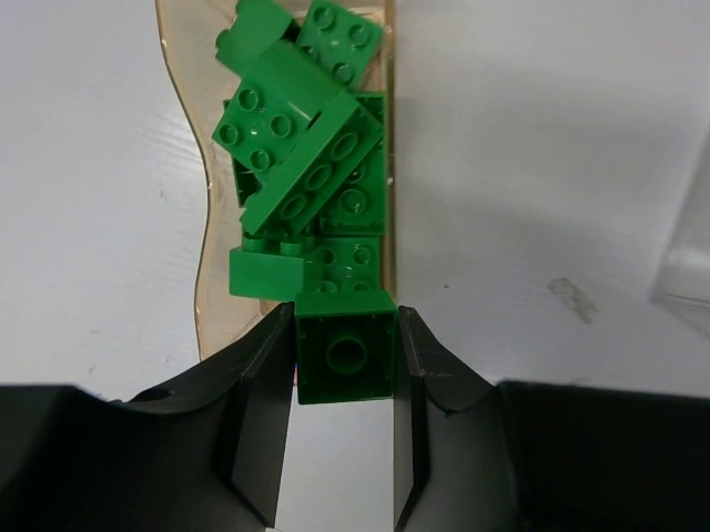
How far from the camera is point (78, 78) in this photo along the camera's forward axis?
21.9 centimetres

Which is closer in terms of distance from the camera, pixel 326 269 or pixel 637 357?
pixel 326 269

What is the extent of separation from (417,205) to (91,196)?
17.5 centimetres

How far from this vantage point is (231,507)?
8.0 centimetres

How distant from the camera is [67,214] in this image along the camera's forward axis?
238 millimetres

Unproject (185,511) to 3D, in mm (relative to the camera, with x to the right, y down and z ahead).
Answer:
(-26, 37, 65)

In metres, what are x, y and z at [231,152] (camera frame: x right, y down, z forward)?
(-0.050, -0.047, 0.174)

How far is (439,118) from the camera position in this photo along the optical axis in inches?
8.08

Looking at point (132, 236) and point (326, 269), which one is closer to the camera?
point (326, 269)

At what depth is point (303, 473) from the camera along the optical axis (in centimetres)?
26.4

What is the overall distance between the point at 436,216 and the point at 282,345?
12.4cm

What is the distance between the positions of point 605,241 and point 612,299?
0.101ft

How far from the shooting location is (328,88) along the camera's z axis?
0.16 metres

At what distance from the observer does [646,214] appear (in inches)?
8.10

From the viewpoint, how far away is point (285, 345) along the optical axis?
0.12 metres

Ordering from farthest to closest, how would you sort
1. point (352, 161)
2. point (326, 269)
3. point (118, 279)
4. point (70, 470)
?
1. point (118, 279)
2. point (326, 269)
3. point (352, 161)
4. point (70, 470)

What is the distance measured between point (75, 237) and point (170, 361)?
87 millimetres
